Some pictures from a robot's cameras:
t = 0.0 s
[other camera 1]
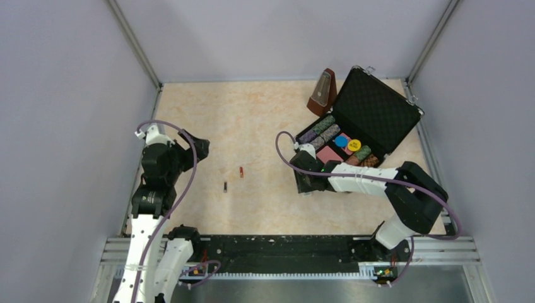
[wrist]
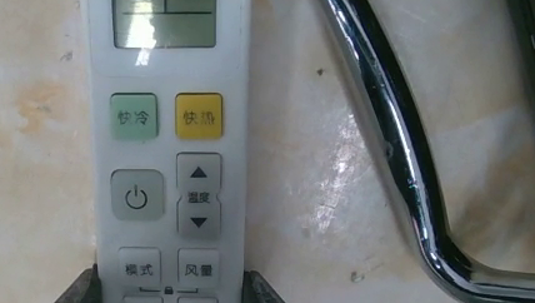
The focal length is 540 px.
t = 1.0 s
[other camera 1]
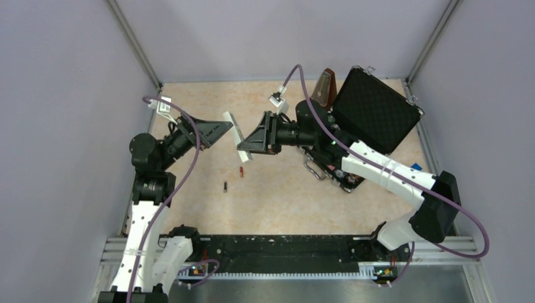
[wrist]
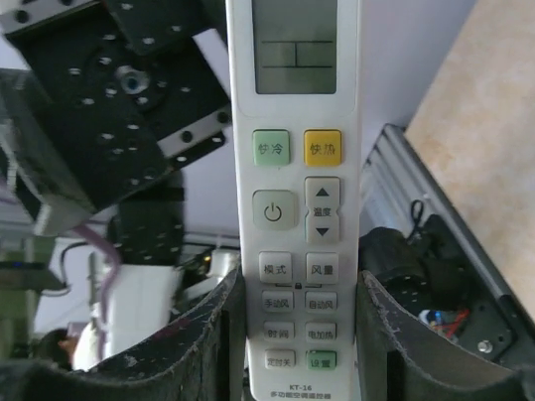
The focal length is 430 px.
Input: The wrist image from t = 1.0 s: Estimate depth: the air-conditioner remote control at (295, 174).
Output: 4.6in.
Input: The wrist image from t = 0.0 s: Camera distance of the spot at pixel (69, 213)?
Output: 5.5in.
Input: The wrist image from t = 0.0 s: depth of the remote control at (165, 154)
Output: 4.7in.
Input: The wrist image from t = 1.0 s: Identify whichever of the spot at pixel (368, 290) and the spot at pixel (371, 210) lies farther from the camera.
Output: The spot at pixel (371, 210).
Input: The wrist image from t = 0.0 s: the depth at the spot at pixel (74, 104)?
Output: 5.3in.
